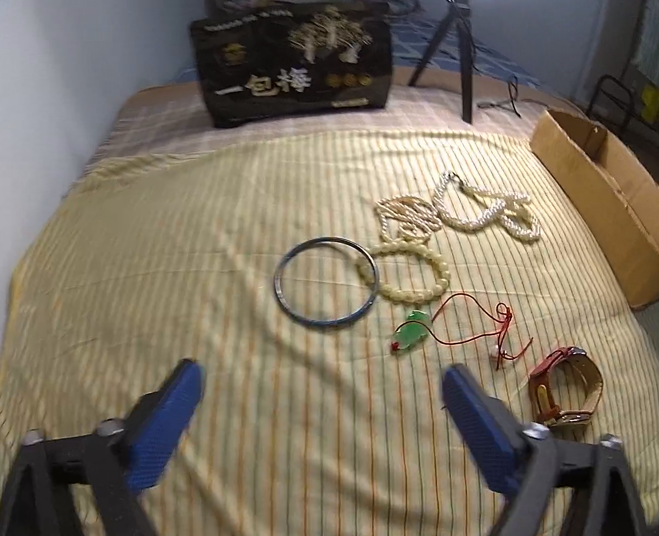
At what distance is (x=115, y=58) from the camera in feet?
1.152

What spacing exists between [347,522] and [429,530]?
4.9 centimetres

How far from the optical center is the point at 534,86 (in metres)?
0.586

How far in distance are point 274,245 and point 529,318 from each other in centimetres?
20.3

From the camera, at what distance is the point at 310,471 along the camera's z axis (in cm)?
14.6

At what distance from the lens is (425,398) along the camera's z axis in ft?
0.560

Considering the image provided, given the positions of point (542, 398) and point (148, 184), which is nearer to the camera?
point (542, 398)

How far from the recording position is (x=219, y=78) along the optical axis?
30.0 cm

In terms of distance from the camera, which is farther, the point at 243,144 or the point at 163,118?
the point at 163,118

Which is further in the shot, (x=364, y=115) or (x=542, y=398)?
(x=364, y=115)

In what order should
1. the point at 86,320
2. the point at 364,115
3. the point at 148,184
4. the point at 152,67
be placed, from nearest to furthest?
the point at 86,320 → the point at 148,184 → the point at 364,115 → the point at 152,67

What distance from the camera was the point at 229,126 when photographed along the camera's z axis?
349mm

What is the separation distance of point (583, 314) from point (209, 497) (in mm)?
307

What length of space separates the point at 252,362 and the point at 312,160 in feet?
0.666

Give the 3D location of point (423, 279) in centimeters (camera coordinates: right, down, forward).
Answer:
(6.9, 0.8, 22.1)

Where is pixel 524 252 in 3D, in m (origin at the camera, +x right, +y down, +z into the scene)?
(0.170, -0.015, 0.233)

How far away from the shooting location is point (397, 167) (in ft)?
0.967

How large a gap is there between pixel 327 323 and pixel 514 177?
27.1 cm

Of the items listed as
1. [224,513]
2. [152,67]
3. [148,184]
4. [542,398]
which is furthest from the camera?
[152,67]

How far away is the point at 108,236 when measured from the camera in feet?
0.779

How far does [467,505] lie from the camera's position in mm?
129

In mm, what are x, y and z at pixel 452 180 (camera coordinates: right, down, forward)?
(123, -87, 286)

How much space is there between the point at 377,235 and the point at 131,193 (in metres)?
0.253
